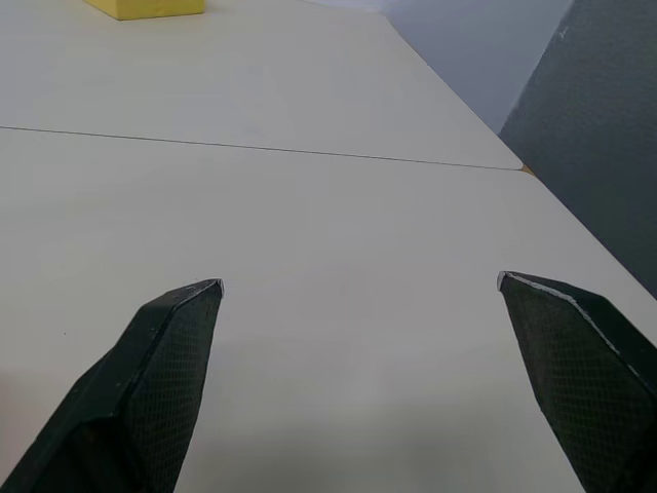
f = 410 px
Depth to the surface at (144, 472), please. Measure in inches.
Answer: approximately 2.4 in
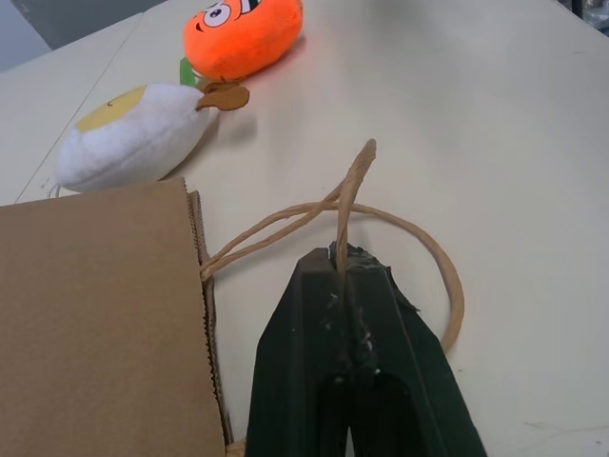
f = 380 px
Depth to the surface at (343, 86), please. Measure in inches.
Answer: approximately 9.4 in
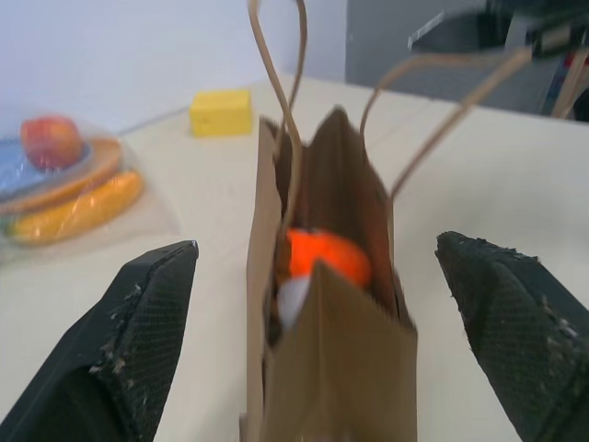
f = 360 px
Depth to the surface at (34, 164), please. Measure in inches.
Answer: approximately 15.1 in
